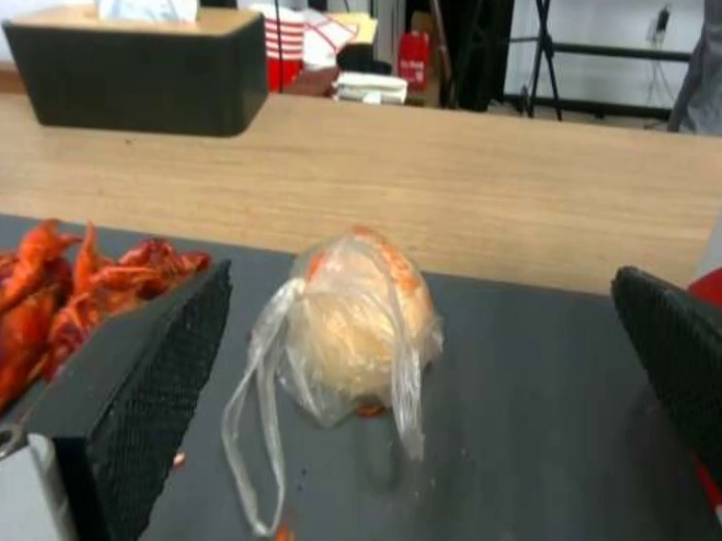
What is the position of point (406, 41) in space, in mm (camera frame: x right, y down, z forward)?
(226, -852, 2261)

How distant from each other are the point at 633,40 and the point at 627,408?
2.419m

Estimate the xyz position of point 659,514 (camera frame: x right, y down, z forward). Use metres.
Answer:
(0.136, 0.084, 0.205)

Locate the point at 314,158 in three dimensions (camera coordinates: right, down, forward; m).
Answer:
(-0.044, -0.080, 0.441)

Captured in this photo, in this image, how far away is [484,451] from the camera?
22.8 centimetres

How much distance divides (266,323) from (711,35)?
1.431 meters

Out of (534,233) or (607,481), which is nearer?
(607,481)

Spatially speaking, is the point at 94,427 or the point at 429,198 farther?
the point at 429,198

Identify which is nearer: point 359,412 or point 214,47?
point 359,412

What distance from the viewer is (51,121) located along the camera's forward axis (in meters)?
0.486

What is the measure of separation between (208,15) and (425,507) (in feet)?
1.421

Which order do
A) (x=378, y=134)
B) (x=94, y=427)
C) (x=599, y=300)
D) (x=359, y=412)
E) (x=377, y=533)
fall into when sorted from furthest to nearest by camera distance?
1. (x=378, y=134)
2. (x=599, y=300)
3. (x=359, y=412)
4. (x=377, y=533)
5. (x=94, y=427)

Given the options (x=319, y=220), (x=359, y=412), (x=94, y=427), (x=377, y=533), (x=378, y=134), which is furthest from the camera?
(x=378, y=134)

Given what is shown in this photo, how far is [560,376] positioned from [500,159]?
21.8 centimetres

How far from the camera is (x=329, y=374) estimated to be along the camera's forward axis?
23.0 centimetres

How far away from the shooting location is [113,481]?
7.4 centimetres

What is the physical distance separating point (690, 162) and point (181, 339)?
0.503 m

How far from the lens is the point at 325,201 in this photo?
1.275ft

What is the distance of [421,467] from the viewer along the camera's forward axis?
0.223 m

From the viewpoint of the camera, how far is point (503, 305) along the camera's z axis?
299mm

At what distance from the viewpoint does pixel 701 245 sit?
338 millimetres

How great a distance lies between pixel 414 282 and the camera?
25.0cm

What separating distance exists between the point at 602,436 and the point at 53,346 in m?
0.293
